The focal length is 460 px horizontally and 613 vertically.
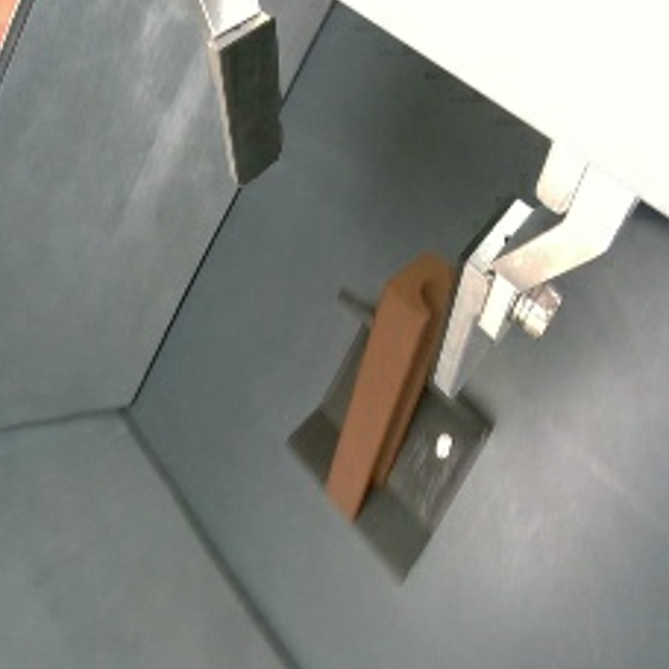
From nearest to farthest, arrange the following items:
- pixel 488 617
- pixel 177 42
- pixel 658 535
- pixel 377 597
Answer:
pixel 658 535, pixel 488 617, pixel 377 597, pixel 177 42

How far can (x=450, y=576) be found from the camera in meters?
0.348

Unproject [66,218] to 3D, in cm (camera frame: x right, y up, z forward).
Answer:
(-24.9, 8.1, 41.6)

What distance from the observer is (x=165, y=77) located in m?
0.406

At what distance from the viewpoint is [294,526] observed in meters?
0.399

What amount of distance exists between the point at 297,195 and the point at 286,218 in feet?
0.064

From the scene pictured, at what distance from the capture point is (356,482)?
314 millimetres

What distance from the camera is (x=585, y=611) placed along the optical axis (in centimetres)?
31.3

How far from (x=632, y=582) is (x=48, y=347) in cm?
51.1

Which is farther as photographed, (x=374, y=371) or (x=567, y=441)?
(x=567, y=441)

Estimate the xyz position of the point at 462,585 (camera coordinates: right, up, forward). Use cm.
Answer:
(9.6, -14.2, 34.4)

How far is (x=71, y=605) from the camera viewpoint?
0.381m

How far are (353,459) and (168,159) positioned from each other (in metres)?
0.276

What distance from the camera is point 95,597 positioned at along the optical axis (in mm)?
387

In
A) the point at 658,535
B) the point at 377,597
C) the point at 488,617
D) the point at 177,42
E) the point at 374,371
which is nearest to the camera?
the point at 374,371

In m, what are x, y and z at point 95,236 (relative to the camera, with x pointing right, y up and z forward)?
(-0.226, 0.070, 0.425)

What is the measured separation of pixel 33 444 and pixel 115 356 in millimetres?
105

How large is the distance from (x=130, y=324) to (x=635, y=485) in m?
0.439

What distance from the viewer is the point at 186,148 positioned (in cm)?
42.4

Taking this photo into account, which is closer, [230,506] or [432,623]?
[432,623]

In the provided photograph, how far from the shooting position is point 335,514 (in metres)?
0.386

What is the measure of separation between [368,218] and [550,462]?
7.98 inches
